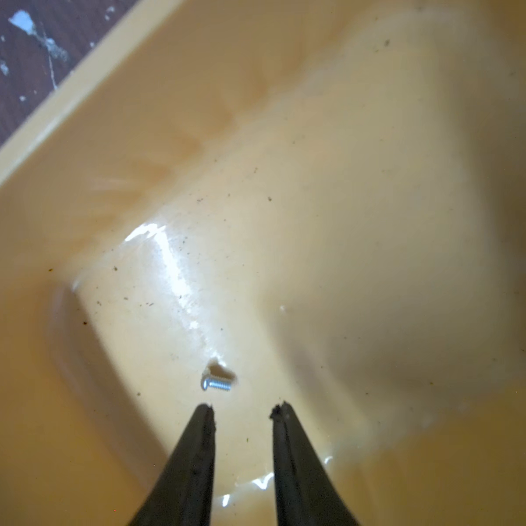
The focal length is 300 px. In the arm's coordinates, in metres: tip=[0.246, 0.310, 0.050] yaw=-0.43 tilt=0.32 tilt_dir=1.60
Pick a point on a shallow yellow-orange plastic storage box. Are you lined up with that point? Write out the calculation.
Shallow yellow-orange plastic storage box: at (342, 198)
Spot straight below the gripper: (253, 359)
Offset right in the picture ≈ 0.034 m
Offset up in the picture ≈ 0.068 m
Picture right, in the arm's axes = (cos(yaw), sin(yaw)) = (cos(-0.43), sin(-0.43)) = (0.909, -0.417)
Picture up, in the arm's axes = (-sin(yaw), cos(yaw)) = (0.417, 0.909)
Move = offset right × picture right + offset up × picture up = 0.034 × (0.909, -0.417) + 0.068 × (0.417, 0.909) = (0.059, 0.048) m
New position = tip + move = (0.246, 0.310) + (0.059, 0.048) = (0.305, 0.358) m
Length of the move = √(0.059² + 0.048²) = 0.076 m
Lined up (within 0.02 m)? 0.076 ≥ 0.02, so no
